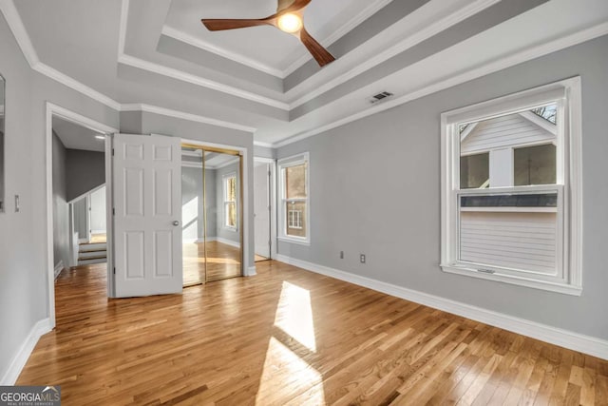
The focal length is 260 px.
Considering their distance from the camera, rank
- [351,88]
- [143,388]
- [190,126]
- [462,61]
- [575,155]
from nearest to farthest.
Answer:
[143,388]
[575,155]
[462,61]
[351,88]
[190,126]

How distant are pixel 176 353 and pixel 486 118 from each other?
363 cm

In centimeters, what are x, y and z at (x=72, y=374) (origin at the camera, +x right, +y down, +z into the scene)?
(-166, 122, 184)

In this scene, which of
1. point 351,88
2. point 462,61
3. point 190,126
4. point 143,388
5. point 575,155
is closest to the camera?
point 143,388

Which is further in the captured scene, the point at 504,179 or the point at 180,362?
the point at 504,179

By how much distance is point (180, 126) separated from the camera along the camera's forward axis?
3725 millimetres

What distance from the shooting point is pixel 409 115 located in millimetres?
3219

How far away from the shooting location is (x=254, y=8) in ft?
7.91

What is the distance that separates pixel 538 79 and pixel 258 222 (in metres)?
5.00

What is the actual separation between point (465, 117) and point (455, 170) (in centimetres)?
57

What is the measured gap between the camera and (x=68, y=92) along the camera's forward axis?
2.66 metres

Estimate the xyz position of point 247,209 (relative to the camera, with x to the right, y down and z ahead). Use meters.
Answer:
(-0.97, 0.11, 4.43)

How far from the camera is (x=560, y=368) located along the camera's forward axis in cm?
189

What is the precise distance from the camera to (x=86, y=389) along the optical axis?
1681 mm

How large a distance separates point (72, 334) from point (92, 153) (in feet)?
16.0

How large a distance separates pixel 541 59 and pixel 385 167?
1.78m

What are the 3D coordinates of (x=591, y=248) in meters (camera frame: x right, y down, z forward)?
(2.29, 0.36, 2.04)

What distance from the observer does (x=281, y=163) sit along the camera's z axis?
5461mm

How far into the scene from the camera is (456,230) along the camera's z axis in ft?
9.39

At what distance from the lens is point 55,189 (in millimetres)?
4461

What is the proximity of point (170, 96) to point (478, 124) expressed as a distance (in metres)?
3.56

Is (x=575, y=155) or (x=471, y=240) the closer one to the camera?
(x=575, y=155)

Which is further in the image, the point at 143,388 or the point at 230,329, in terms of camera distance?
the point at 230,329
